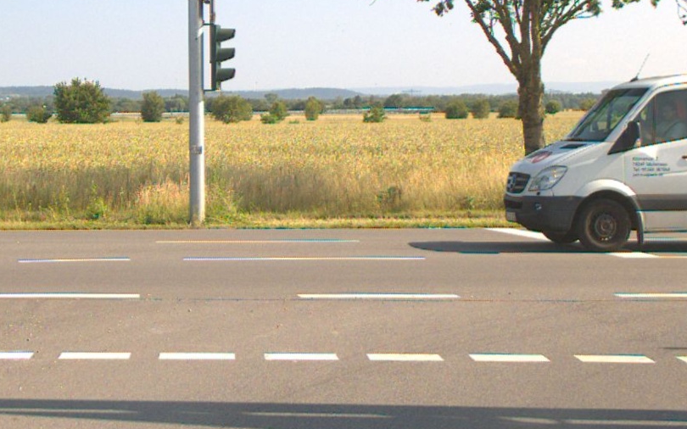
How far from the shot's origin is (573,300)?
12.7m

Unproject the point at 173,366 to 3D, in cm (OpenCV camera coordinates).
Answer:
(-109, 93, 882)

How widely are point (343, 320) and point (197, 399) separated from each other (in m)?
3.55

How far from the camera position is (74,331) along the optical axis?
33.6ft

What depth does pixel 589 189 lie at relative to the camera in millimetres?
18370

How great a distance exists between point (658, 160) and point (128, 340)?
10.4 meters

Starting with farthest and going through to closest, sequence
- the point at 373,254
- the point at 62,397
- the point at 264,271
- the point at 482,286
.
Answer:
the point at 373,254 → the point at 264,271 → the point at 482,286 → the point at 62,397

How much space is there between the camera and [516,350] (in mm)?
9685

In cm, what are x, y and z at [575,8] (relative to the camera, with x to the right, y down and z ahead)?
(563, -483, 3414)

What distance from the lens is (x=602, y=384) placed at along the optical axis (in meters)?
8.49

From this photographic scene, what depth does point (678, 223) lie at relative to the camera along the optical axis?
1858 cm

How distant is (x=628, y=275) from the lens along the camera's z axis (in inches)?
592

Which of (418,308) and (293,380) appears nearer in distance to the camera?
(293,380)

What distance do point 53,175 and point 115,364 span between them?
30.3m

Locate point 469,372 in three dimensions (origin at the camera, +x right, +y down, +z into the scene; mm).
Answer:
(775, 936, 8771)

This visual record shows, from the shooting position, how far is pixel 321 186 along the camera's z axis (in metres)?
34.1

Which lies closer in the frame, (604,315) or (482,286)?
(604,315)

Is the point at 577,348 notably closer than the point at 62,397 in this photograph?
No

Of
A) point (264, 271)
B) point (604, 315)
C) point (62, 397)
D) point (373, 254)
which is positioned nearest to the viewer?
point (62, 397)

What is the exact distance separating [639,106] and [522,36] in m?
16.1

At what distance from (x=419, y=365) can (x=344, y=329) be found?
175 cm

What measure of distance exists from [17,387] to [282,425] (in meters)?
1.80

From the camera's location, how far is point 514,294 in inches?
523
